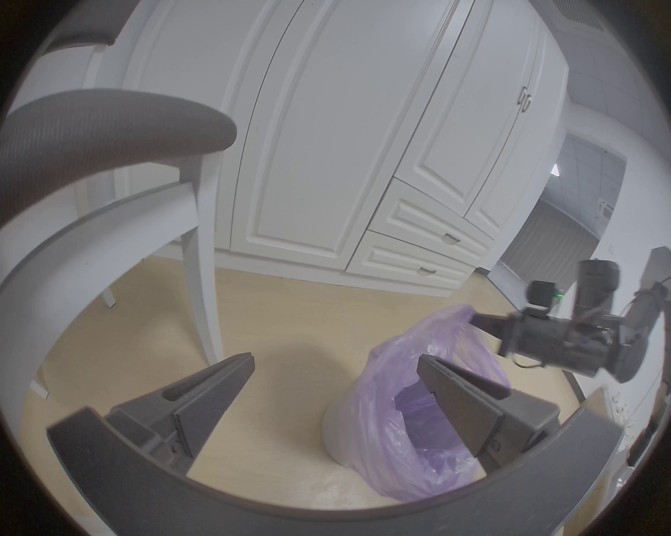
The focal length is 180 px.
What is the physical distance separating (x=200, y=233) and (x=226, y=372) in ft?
0.44

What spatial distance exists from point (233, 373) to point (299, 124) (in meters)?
0.48

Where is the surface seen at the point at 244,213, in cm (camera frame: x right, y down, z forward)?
(-25.1, -15.3, 45.7)

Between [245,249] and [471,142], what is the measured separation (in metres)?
0.83

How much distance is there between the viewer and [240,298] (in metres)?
0.50

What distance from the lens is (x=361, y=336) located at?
0.56 m

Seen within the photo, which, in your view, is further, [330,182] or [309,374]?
[330,182]

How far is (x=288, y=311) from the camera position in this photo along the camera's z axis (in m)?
0.54

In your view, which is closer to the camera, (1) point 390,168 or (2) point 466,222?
(1) point 390,168

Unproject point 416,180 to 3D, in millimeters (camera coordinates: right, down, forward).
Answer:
(253, -275, 501)

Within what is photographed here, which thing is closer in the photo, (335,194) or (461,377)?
(461,377)

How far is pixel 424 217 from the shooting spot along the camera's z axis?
0.59 meters

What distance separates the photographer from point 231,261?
55.1cm

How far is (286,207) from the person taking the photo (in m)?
0.48

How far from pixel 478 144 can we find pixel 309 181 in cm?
59.5

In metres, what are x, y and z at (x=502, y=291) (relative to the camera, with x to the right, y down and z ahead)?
(2.246, 0.309, 1.887)

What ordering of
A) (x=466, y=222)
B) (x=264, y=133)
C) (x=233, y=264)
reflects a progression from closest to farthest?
(x=264, y=133) → (x=233, y=264) → (x=466, y=222)

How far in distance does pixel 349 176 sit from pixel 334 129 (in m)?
0.13

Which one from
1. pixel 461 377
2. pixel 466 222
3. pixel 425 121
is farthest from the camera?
pixel 466 222

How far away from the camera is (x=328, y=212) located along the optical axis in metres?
0.52

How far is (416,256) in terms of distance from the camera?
2.328 ft

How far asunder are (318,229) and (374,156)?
0.27 meters

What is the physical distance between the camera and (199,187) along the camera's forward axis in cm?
11.7
